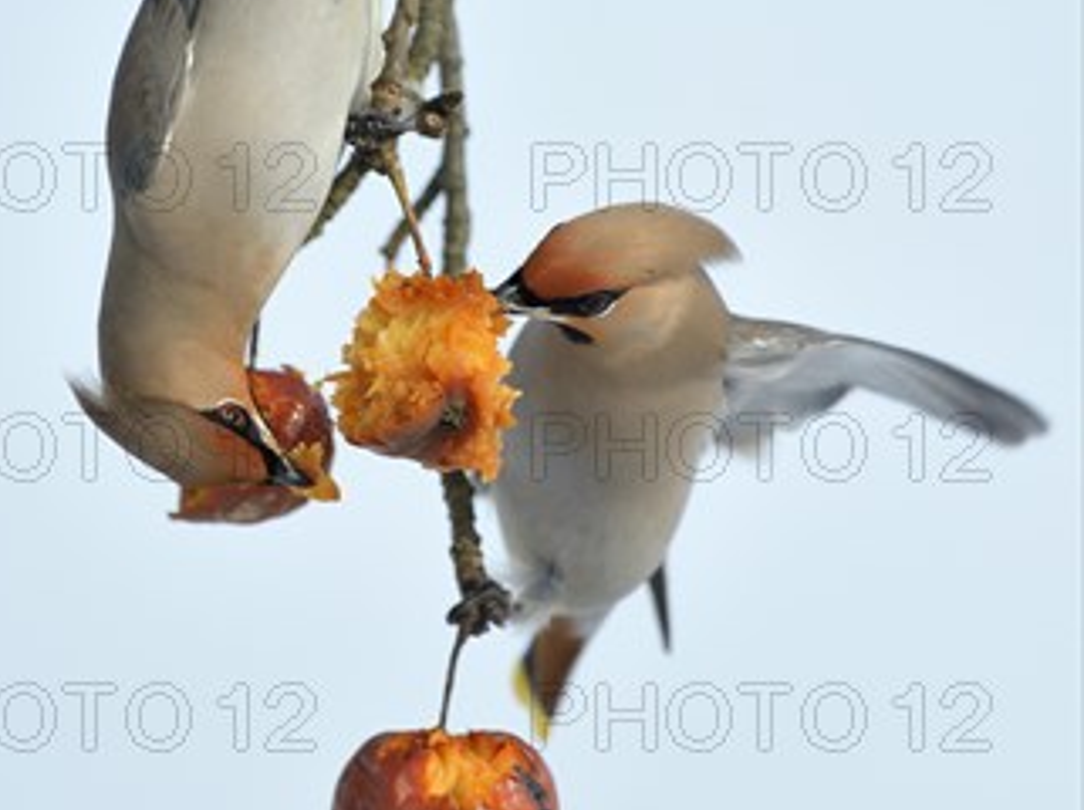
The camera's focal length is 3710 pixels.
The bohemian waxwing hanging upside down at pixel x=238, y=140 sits 98.1 cm from the camera.
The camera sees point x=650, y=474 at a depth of 101.2 cm.
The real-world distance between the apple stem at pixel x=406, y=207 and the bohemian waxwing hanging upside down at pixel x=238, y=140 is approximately 16.9 cm.
